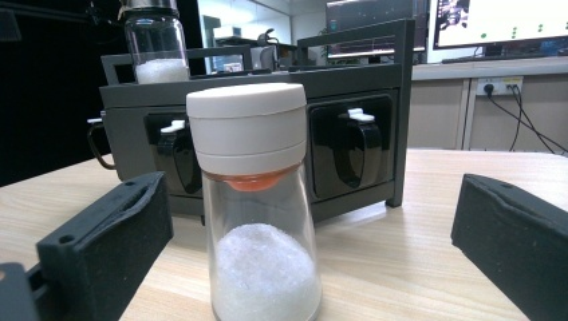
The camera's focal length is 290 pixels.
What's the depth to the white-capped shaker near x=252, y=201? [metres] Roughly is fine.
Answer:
0.13 m
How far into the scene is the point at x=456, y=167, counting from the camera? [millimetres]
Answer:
408 mm
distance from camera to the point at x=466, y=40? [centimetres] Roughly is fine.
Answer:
173 cm
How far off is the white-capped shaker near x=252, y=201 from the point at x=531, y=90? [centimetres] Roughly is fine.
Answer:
173 cm
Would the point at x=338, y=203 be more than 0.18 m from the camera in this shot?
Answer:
yes
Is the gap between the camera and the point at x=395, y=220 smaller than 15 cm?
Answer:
no
